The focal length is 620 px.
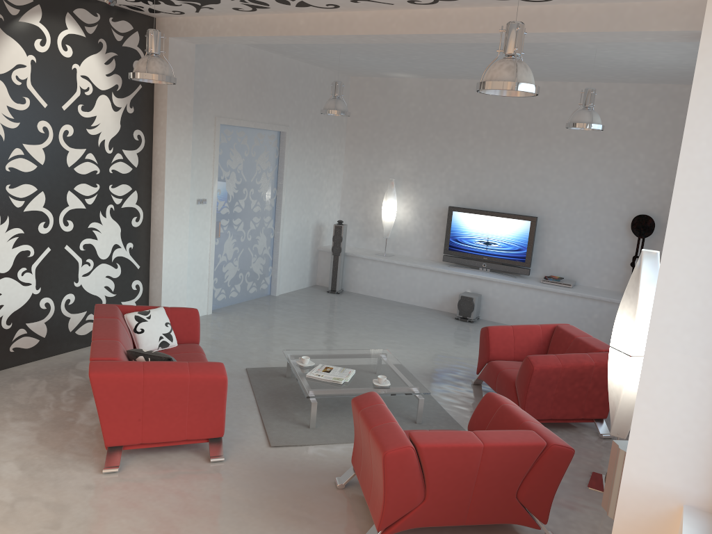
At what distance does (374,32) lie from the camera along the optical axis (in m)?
5.44

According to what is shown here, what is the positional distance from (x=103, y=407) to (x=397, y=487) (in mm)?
2086

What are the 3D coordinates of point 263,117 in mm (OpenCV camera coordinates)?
(-1272, -2059, 8515)

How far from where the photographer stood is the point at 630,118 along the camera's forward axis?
8411 millimetres

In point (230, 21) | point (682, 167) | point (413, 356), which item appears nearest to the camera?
point (682, 167)

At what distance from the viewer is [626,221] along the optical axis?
28.2 ft

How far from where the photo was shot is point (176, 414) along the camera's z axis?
4371 mm

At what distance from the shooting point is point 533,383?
17.2ft

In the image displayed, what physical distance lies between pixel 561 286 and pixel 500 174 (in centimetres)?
194

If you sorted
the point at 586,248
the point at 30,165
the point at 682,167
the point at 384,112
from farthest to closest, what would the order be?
the point at 384,112, the point at 586,248, the point at 30,165, the point at 682,167

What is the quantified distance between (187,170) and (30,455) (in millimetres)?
3730

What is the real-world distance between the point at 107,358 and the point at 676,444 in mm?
3544

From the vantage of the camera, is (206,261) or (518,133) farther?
(518,133)

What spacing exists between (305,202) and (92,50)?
14.1ft

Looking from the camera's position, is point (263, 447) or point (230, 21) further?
point (230, 21)

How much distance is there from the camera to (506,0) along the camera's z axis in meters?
4.69

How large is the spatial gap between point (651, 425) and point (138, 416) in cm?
336

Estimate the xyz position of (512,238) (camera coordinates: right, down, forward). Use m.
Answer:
(2.32, -0.42, 9.15)

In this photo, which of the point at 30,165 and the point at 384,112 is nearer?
the point at 30,165

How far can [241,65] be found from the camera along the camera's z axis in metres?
7.94

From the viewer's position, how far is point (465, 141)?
9.56 meters

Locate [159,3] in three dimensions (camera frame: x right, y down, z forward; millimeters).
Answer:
(-1870, -2512, 5869)

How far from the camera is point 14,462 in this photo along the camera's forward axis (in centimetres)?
420
